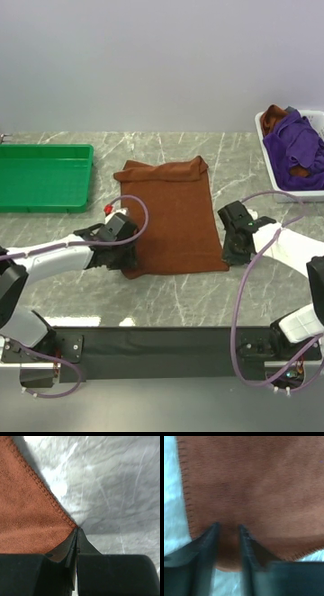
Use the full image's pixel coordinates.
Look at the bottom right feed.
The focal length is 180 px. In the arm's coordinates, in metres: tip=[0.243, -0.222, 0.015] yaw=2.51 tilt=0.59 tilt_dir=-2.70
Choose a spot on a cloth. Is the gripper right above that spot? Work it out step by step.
Cloth: at (270, 465)
Going straight down, the gripper lands at: (226, 525)
Gap right in the picture ~ 0.037 m
Gap up in the picture ~ 0.051 m
Picture right, in the arm's axes = (cos(yaw), sin(yaw)) = (cos(2.51), sin(2.51)) = (-0.807, 0.590)
Picture up, in the arm's axes = (-sin(yaw), cos(yaw)) = (-0.590, -0.807)
Move = gap right * picture right + gap up * picture up = 0.037 * (-0.807, 0.590) + 0.051 * (-0.590, -0.807) = (-0.060, -0.019) m
Target = tip + move = (0.243, -0.222) + (-0.060, -0.019) = (0.183, -0.241) m
Distance to move = sqrt((-0.060)**2 + (-0.019)**2) = 0.063 m
Lined up (within 0.02 m)? 0.063 >= 0.02, so no
